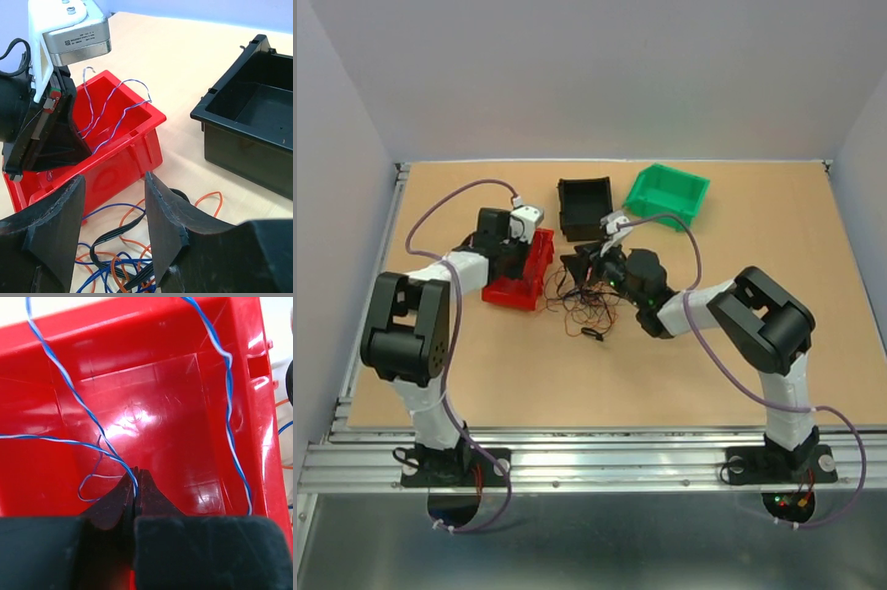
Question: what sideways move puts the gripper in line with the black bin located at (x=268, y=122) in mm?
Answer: Something like 176 mm to the right.

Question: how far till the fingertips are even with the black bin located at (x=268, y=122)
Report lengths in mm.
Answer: 121 mm from the fingertips.

